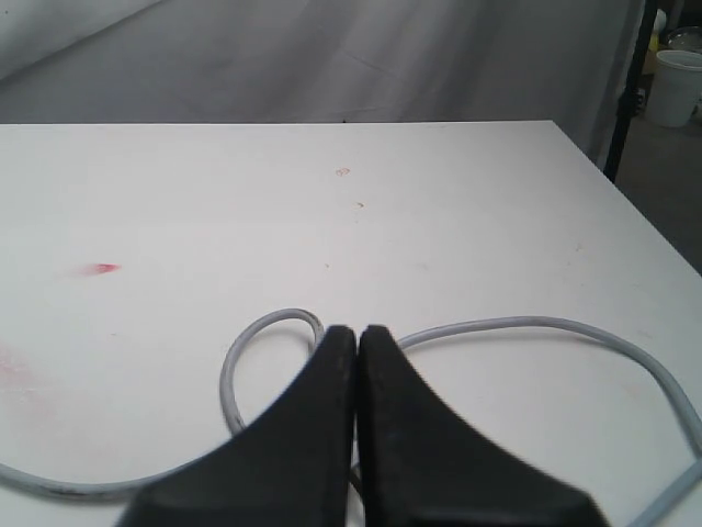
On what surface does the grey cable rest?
The grey cable rests on a white tabletop.
Find which of the white bucket at 679,87 and the point at 72,238 lies farther from the camera. Reply in plain English.
The white bucket at 679,87.
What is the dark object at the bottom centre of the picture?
It appears to be the pair of dark jaws of the gripper.
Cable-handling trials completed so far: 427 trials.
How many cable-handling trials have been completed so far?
A total of 427 trials have been completed so far.
The point at 609,342 — depth? Give it in cm. Reply in plain English.
The camera is 36.9 centimetres from the point at 609,342.
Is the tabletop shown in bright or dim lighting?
The tabletop is shown in bright lighting.
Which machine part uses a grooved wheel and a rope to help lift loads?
A pulley.
How far is it from the point at 689,182 over to the white bucket at 679,87? Give it in cm. Reply in plain English.
~58.5 centimetres
